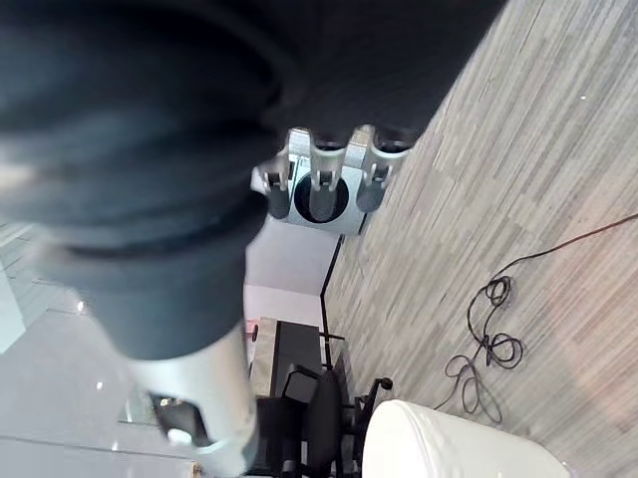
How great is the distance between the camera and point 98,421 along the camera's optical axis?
1.75 metres

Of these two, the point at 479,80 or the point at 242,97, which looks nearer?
the point at 242,97

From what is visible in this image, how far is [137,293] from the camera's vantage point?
48 millimetres

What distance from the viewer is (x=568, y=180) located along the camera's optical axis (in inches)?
31.93

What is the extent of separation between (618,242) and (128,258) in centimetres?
94.4

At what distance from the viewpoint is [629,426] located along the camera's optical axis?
1.857 ft

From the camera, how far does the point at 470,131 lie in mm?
1332

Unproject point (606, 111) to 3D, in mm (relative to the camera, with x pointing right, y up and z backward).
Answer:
(742, 353, -735)

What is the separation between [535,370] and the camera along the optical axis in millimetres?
795

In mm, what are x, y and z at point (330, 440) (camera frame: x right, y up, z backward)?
(87, -796, -1271)

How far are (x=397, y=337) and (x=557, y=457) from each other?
3.067 feet

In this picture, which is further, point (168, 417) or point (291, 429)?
point (291, 429)

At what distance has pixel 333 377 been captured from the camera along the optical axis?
147.2 centimetres

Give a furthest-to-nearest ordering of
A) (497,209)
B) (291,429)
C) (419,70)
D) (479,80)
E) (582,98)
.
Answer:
(291,429) > (479,80) > (497,209) > (582,98) > (419,70)

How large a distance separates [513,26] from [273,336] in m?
2.12

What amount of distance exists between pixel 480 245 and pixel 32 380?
2575 mm

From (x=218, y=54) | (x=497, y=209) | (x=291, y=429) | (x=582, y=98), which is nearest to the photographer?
(x=218, y=54)

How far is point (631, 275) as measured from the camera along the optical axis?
62.3cm

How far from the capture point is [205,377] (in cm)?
6.7

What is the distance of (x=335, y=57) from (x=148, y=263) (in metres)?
0.05

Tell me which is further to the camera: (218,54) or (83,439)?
(83,439)

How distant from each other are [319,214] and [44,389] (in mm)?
2451

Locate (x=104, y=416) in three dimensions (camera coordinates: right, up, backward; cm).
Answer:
(-121.1, -97.3, -177.3)
